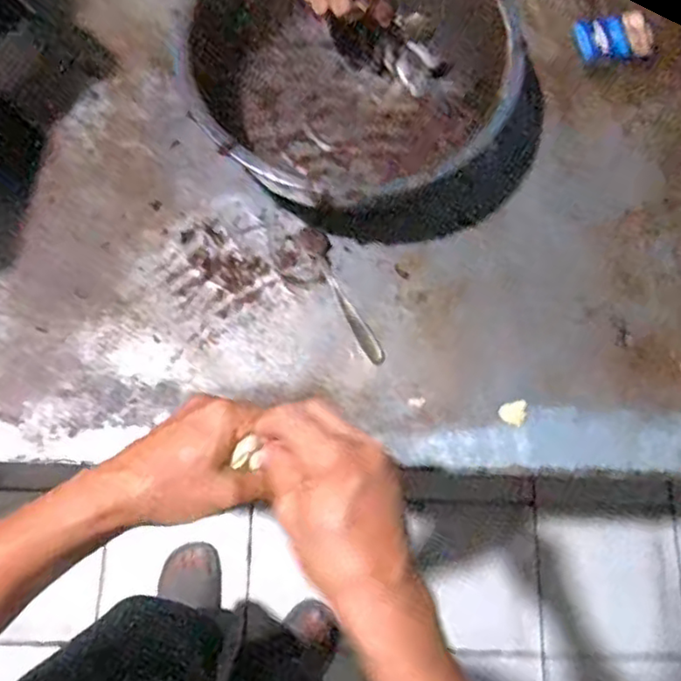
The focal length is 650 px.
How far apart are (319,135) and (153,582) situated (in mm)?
906

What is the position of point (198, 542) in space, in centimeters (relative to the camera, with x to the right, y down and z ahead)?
(-28.2, 39.9, 126.6)

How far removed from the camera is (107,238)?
71.4 cm

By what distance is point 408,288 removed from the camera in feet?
2.323

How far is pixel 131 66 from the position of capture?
76.9cm

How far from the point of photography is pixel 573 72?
2.598 ft

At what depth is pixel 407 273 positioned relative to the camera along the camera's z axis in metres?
0.712

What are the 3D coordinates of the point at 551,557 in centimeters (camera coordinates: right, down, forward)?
(44.5, 45.8, 135.4)

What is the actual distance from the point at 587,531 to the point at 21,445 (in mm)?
1126

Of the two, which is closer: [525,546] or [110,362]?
[110,362]

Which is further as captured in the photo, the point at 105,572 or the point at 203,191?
the point at 105,572

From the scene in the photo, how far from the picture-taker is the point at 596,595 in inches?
53.54

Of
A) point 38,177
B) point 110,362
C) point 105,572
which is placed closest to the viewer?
point 110,362

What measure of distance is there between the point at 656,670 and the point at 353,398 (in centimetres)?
104.5

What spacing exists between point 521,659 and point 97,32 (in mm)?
1281

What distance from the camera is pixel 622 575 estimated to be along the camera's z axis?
1.353 m

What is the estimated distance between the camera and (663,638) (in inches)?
50.65

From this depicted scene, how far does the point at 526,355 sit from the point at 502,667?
864mm

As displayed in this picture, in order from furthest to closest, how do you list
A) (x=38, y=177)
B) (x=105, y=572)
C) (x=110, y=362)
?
(x=105, y=572)
(x=38, y=177)
(x=110, y=362)

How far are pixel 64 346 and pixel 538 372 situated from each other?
19.88 inches

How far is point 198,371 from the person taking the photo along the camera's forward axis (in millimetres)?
677

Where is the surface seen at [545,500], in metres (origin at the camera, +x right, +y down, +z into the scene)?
(0.432, 0.338, 1.358)

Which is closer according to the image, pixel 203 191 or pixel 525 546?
pixel 203 191
